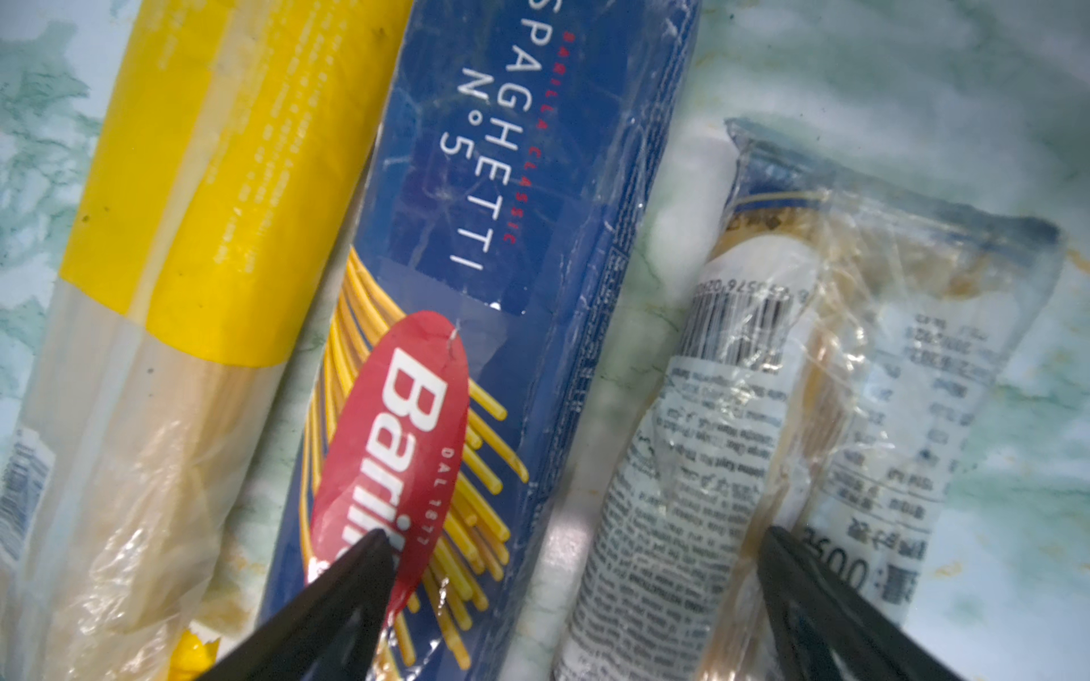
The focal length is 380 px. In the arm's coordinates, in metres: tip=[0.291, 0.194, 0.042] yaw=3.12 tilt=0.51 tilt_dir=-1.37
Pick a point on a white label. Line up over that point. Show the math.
White label: pixel (795, 382)
Spot straight below the gripper: (576, 499)
Error right in the picture ≈ 0.055 m
Error up in the picture ≈ 0.041 m
Picture right, in the arm's axes = (cos(yaw), sin(yaw)) = (cos(3.12), sin(3.12)) = (-1.000, 0.022)
Picture up, in the arm's axes = (-sin(yaw), cos(yaw)) = (-0.022, -1.000)
Move = error right × picture right + error up × picture up = 0.055 × (-1.000, 0.022) + 0.041 × (-0.022, -1.000) = (-0.056, -0.040) m
Goal = tip + move = (0.291, 0.194) + (-0.056, -0.040) = (0.235, 0.154) m
Distance to move = √((-0.056)² + (-0.040)²) = 0.069 m
Lined up before the move (within 0.02 m)? 0.069 ≥ 0.02, so no
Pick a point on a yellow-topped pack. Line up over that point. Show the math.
Yellow-topped pack: pixel (195, 236)
Spot straight below the gripper: (576, 499)
Error right in the picture ≈ -0.108 m
Error up in the picture ≈ 0.078 m
Picture right, in the arm's axes = (cos(yaw), sin(yaw)) = (cos(3.12), sin(3.12)) = (-1.000, 0.022)
Picture up, in the arm's axes = (-sin(yaw), cos(yaw)) = (-0.022, -1.000)
Move = error right × picture right + error up × picture up = -0.108 × (-1.000, 0.022) + 0.078 × (-0.022, -1.000) = (0.106, -0.080) m
Goal = tip + move = (0.291, 0.194) + (0.106, -0.080) = (0.397, 0.114) m
Distance to move = √(0.106² + (-0.080)²) = 0.133 m
Lined up before the move (within 0.02 m)? 0.133 ≥ 0.02, so no
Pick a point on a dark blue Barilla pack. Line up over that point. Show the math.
Dark blue Barilla pack: pixel (502, 236)
Spot straight below the gripper: (576, 499)
Error right in the picture ≈ -0.015 m
Error up in the picture ≈ 0.074 m
Picture right, in the arm's axes = (cos(yaw), sin(yaw)) = (cos(3.12), sin(3.12)) = (-1.000, 0.022)
Picture up, in the arm's axes = (-sin(yaw), cos(yaw)) = (-0.022, -1.000)
Move = error right × picture right + error up × picture up = -0.015 × (-1.000, 0.022) + 0.074 × (-0.022, -1.000) = (0.013, -0.074) m
Goal = tip + move = (0.291, 0.194) + (0.013, -0.074) = (0.304, 0.120) m
Distance to move = √(0.013² + (-0.074)²) = 0.075 m
Lined up before the move (within 0.02 m)? 0.075 ≥ 0.02, so no
